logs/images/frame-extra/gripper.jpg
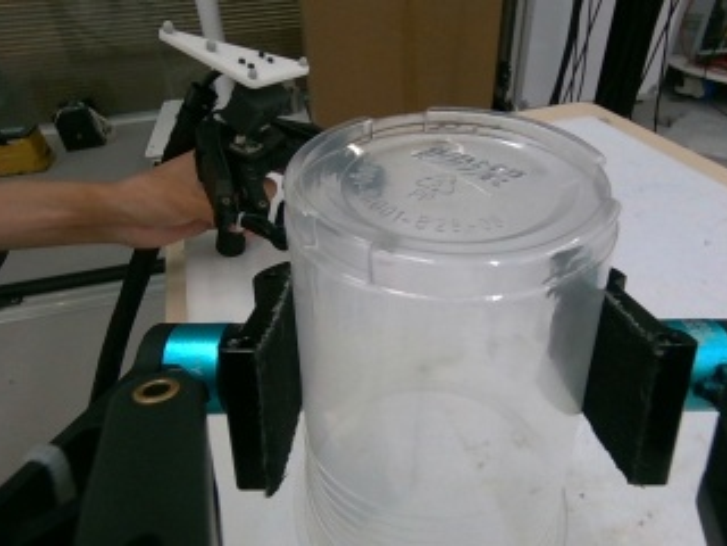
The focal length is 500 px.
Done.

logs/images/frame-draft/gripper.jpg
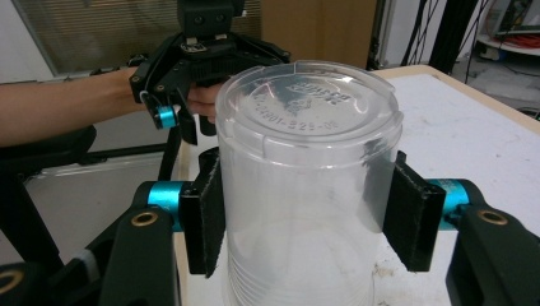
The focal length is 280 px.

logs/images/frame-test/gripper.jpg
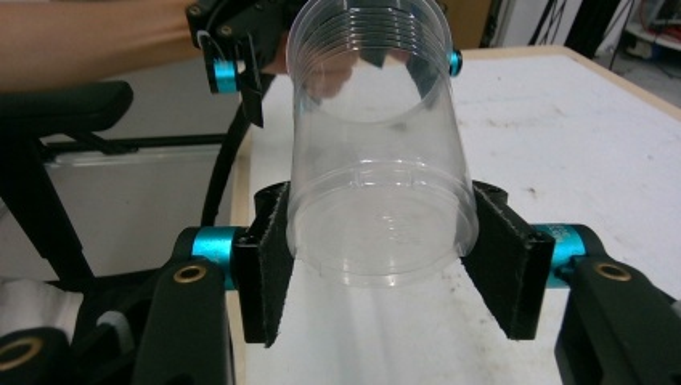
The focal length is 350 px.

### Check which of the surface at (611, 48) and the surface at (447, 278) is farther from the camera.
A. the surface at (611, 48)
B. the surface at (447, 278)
A

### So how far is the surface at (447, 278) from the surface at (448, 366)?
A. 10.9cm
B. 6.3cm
B

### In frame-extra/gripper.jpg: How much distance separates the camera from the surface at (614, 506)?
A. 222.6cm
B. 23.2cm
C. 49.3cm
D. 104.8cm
B

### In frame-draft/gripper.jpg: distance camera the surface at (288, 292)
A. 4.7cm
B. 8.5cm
B

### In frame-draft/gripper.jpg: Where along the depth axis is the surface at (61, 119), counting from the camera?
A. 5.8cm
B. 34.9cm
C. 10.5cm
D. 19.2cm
B

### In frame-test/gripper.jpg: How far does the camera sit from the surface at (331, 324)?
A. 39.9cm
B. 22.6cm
B

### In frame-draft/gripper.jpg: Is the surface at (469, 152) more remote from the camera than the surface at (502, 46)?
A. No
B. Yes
A

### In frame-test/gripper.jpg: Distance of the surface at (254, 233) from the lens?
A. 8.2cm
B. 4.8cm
A

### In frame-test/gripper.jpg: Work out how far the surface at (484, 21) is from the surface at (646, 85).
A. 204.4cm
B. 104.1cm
B

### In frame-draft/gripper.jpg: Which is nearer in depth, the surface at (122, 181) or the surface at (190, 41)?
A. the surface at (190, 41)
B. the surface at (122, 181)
A

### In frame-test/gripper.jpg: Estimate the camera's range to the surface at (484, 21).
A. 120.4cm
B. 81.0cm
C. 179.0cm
C

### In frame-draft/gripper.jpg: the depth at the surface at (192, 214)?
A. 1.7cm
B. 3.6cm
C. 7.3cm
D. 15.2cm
C

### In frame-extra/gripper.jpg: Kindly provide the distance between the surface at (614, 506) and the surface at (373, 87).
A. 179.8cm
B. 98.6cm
A

